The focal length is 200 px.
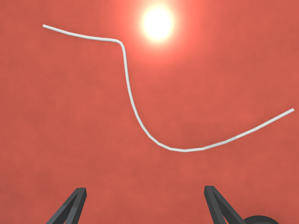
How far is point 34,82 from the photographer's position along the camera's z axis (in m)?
0.382

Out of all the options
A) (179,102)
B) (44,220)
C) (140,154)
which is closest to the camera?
(179,102)

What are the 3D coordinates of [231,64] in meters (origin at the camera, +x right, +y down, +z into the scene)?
(0.134, -0.079, 0.328)

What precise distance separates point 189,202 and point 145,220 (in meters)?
0.104

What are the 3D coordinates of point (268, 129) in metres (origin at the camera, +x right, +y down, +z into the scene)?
(0.204, 0.030, 0.342)

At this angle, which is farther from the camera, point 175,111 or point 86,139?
point 86,139

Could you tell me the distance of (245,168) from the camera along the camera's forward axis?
363 millimetres

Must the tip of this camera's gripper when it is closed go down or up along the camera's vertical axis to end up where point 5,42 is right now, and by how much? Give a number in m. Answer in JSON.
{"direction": "up", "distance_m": 0.165}

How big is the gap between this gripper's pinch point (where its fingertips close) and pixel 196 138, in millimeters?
286

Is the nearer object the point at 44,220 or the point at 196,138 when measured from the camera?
the point at 196,138

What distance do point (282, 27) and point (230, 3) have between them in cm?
8.7

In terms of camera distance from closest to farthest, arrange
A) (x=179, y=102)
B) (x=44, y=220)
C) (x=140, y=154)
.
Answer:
(x=179, y=102), (x=140, y=154), (x=44, y=220)

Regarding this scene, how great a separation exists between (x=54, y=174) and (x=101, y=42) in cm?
28.8

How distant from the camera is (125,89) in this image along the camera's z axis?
361mm

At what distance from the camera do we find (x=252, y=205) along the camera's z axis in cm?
37.6

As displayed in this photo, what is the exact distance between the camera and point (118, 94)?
0.365 metres

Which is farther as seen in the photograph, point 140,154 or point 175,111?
point 140,154

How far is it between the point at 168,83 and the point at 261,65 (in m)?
0.152

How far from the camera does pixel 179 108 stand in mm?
355

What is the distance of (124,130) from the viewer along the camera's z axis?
378 mm

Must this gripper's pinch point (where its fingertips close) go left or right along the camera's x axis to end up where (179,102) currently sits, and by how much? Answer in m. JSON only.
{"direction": "right", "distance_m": 0.055}

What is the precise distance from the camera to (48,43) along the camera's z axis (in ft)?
1.187

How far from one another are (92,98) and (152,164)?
16.9cm

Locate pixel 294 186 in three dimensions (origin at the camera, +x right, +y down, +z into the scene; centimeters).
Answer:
(26.0, 13.5, 35.7)

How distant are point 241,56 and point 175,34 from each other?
113mm

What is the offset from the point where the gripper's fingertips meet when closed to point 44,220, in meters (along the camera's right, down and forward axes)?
(-0.236, 0.210, 0.360)

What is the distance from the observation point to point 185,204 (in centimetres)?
39.4
